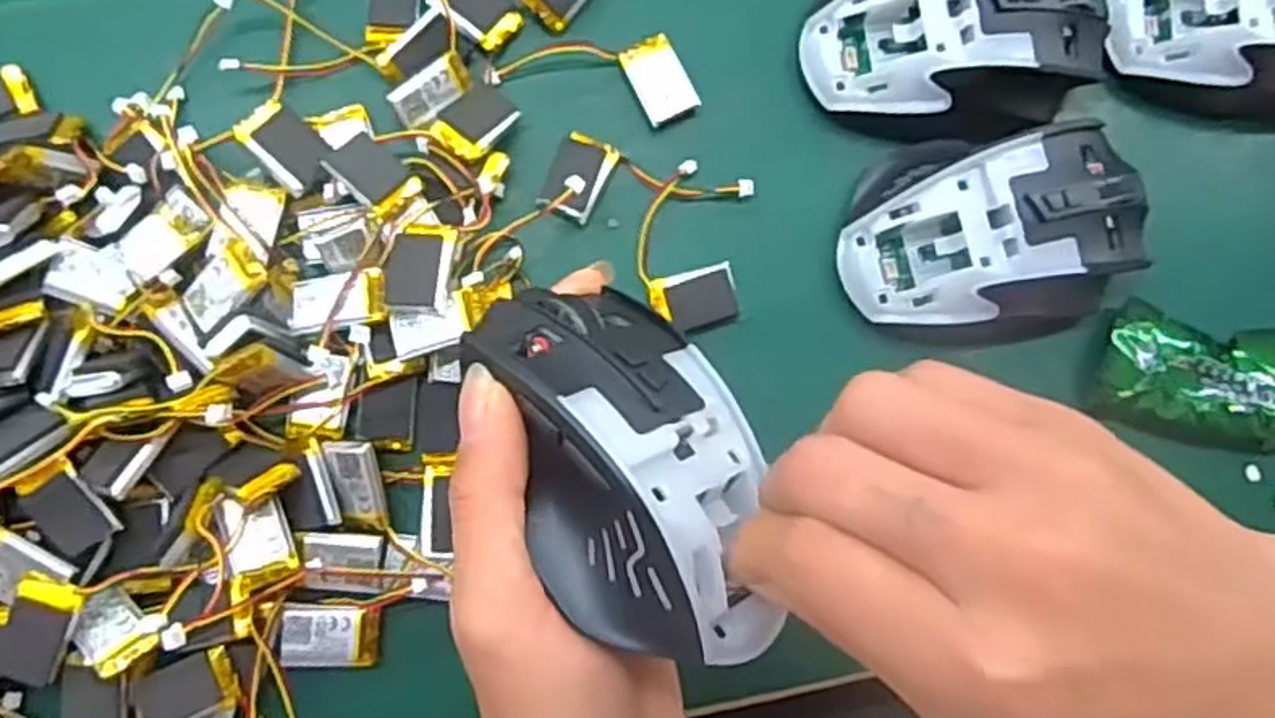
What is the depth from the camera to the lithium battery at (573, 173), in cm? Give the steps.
Edge pixels: (596, 140), (557, 214)
Physical span across the view ≈ 3.1 cm
Span in the image = √((596 − 557)² + (214 − 140)²) = 84 px
Focal length ≈ 940 px
Distance from the camera = focal length × physical span / span in the image = 940 × 3.1 / 84 = 34.7 cm
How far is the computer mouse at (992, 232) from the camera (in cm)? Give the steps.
Edge pixels: (835, 263), (1148, 214)
Physical span across the view ≈ 11.7 cm
Span in the image = √((1148 − 835)² + (263 − 214)²) = 317 px
Distance from the camera = focal length × physical span / span in the image = 940 × 11.7 / 317 = 34.7 cm
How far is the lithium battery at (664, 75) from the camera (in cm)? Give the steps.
Edge pixels: (640, 41), (679, 118)
Physical span across the view ≈ 3.3 cm
Span in the image = √((679 − 640)² + (118 − 41)²) = 86 px
Distance from the camera = focal length × physical span / span in the image = 940 × 3.3 / 86 = 36.1 cm
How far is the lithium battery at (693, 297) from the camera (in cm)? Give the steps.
Edge pixels: (649, 304), (734, 283)
Physical span across the view ≈ 3.3 cm
Span in the image = √((734 − 649)² + (304 − 283)²) = 88 px
Distance from the camera = focal length × physical span / span in the image = 940 × 3.3 / 88 = 35.2 cm
